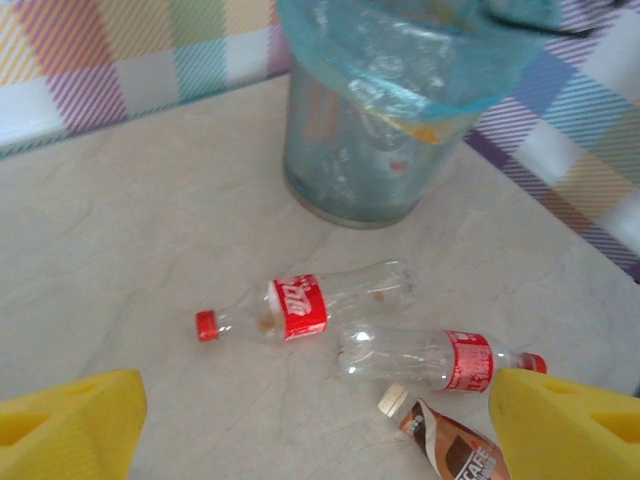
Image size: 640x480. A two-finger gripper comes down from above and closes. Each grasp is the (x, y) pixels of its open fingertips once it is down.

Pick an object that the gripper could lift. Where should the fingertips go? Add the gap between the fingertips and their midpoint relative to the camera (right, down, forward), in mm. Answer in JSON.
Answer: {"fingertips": [[409, 325], [414, 389]], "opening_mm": 69, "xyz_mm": [104, 122, 415]}

